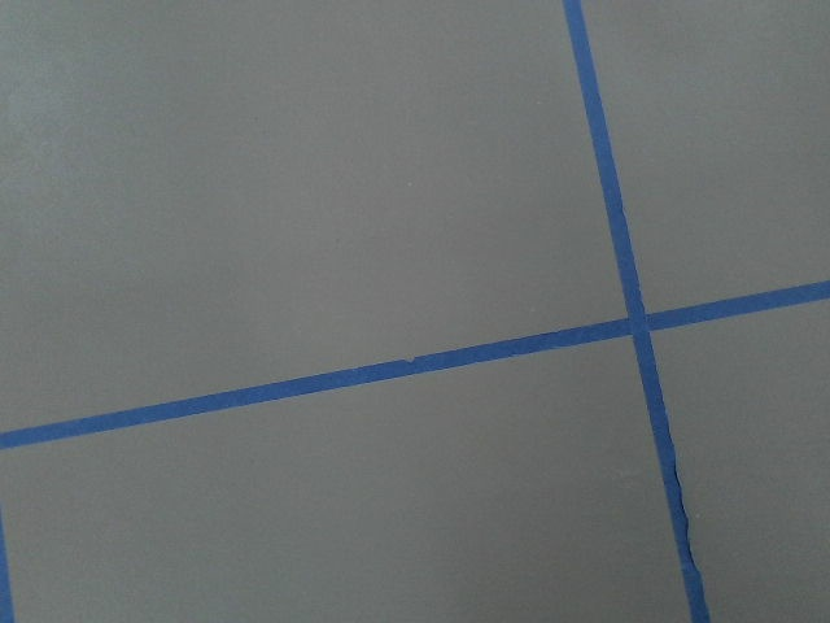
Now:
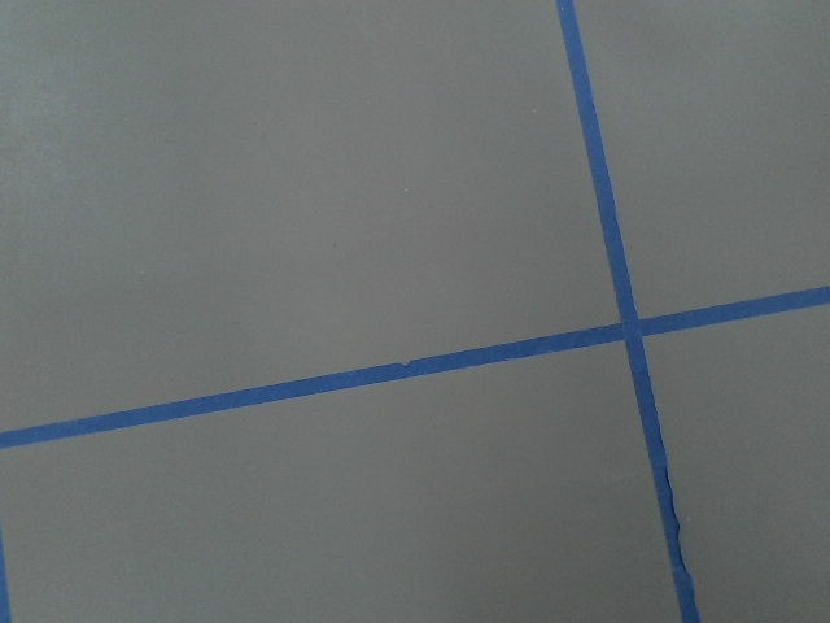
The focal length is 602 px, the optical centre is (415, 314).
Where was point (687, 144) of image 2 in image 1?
[695, 136]
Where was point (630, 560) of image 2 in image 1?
[639, 557]
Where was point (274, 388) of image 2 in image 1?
[277, 386]
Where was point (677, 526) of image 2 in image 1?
[686, 523]
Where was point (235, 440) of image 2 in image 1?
[238, 439]
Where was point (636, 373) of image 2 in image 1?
[644, 368]
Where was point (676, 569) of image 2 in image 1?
[685, 566]
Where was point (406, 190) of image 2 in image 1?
[410, 184]
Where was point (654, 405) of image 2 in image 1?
[662, 401]
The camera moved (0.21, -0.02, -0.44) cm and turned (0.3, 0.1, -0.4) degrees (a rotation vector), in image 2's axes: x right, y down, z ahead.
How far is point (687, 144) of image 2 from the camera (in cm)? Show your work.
Same point in image 1: (695, 136)
Lens distortion: small
Corrected for the turn = (695, 136) rotated by (-0.3, -0.1, 0.4) degrees = (695, 142)
Shift in x = 695 − 687 = 8 px, too small to triangulate
Depth by eye ≈ 36.2 cm
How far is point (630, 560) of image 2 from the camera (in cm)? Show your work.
Same point in image 1: (639, 557)
Lens distortion: small
Corrected for the turn = (639, 557) rotated by (-0.3, -0.1, 0.4) degrees = (637, 562)
Shift in x = 637 − 630 = 7 px, too small to triangulate
Depth by eye ≈ 34.8 cm
